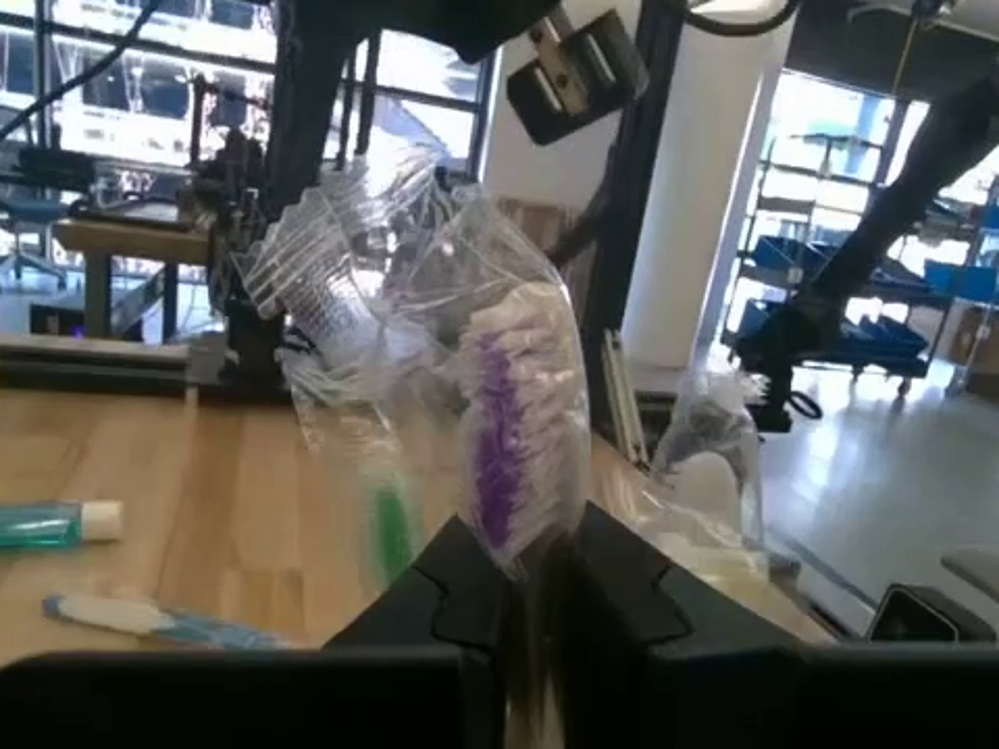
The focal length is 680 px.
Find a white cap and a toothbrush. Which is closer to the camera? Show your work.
White cap: at (98, 517), depth ≈ 39.1 cm
Toothbrush: at (132, 616), depth ≈ 32.8 cm
Comparison: 32.8 < 39.1
Closer: toothbrush
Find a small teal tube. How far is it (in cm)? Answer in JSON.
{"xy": [44, 523], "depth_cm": 37.9}
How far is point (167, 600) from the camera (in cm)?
35.4
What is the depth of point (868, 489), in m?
3.231
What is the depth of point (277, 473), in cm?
52.0
